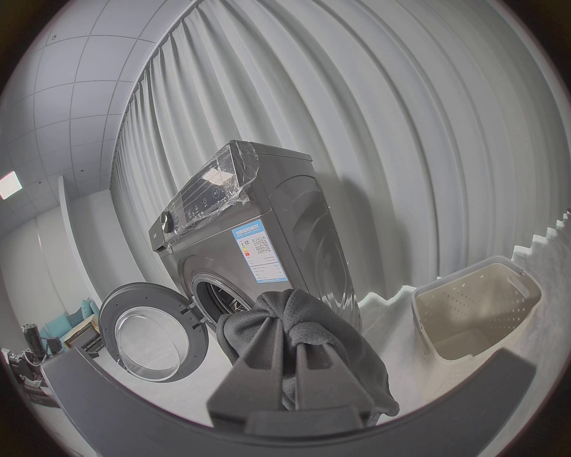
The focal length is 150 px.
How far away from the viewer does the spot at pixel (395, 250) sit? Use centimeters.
67.2 centimeters
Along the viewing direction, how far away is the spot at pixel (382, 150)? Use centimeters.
57.5 centimeters
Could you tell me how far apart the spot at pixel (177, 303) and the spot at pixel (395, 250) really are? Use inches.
38.9 inches
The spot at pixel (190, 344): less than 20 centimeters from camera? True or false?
false
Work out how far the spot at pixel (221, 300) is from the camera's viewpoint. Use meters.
0.577 meters
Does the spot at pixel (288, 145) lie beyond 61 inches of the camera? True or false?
false
